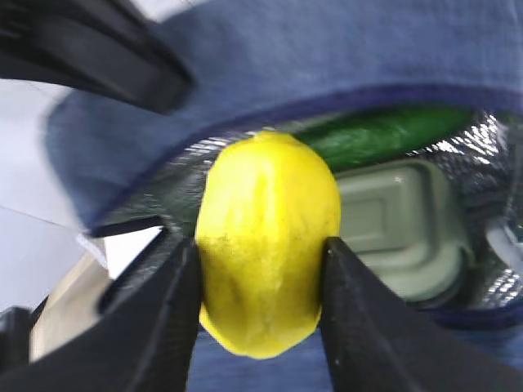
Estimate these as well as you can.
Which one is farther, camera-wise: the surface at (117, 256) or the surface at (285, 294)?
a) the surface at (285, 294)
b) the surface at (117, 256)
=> b
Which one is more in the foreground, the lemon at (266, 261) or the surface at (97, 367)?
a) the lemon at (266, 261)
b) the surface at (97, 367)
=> b
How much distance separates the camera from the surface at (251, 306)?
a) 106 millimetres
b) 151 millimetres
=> a
